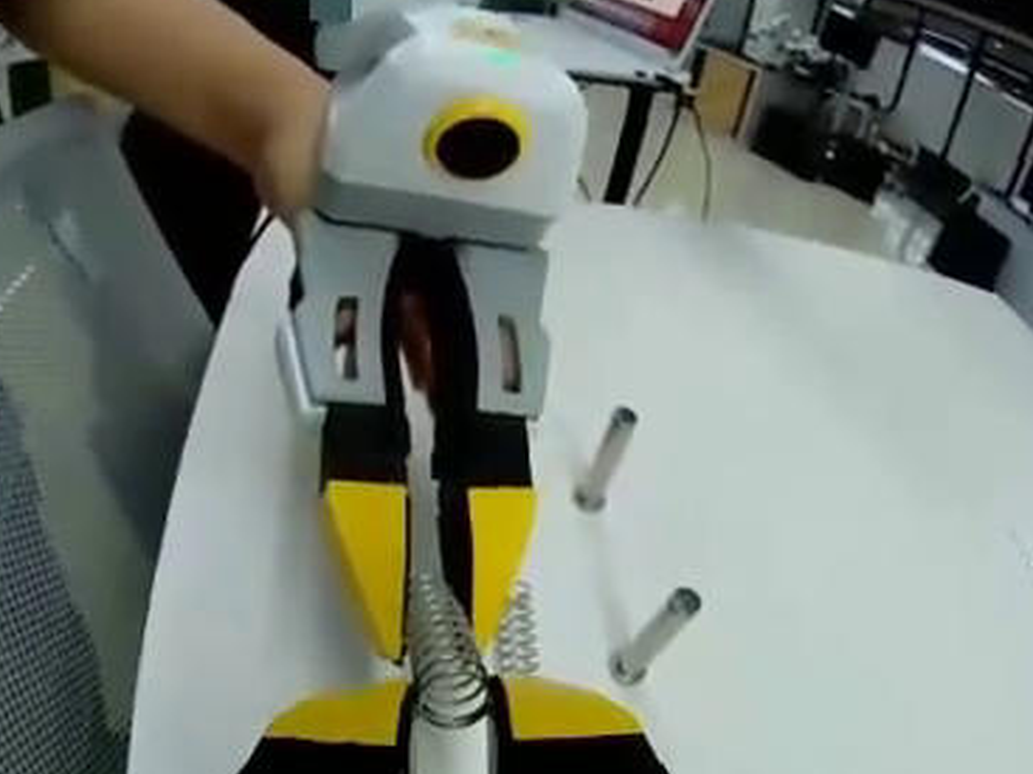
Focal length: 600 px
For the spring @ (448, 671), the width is 0.6 inches.
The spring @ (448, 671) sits 5.0 inches from the camera.
